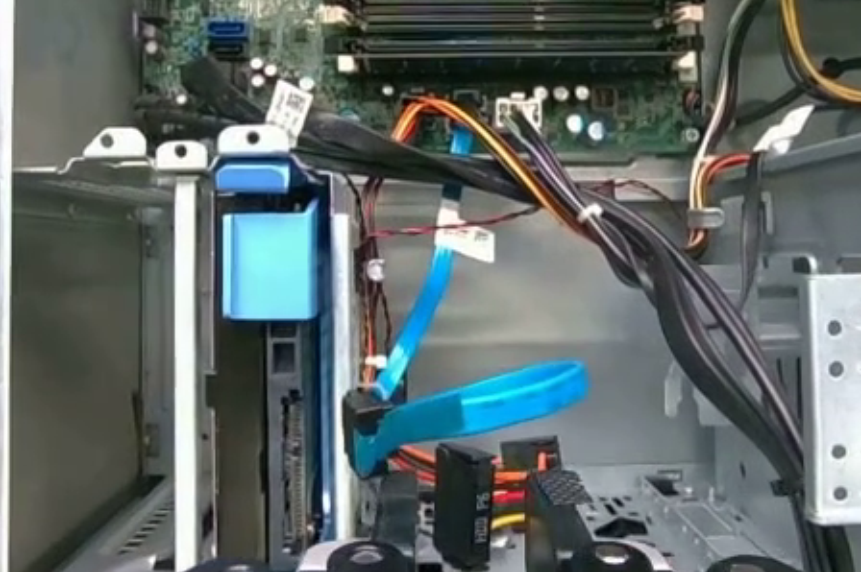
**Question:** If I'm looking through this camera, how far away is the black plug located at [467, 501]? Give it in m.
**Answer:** 0.162 m.

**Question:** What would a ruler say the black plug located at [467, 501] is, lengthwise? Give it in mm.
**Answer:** 26 mm.

